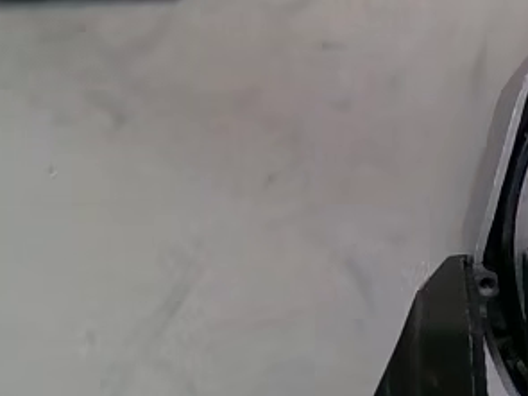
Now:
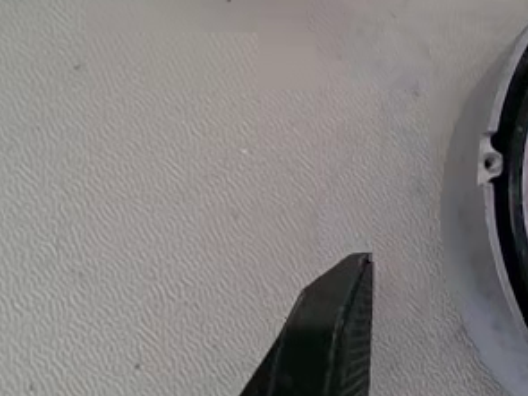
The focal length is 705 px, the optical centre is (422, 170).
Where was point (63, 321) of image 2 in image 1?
out of view
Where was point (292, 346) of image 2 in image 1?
on the gripper
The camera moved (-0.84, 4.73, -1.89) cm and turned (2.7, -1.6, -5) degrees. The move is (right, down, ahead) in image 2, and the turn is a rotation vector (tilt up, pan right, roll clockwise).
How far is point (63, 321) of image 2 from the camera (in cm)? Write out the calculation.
In image 1: out of view, so can't triangulate
Estimated depth ≈ 12.3 cm
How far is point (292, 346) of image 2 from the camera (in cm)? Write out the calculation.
In image 1: it moves with the camera, so can't triangulate
Estimated depth ≈ 7.5 cm
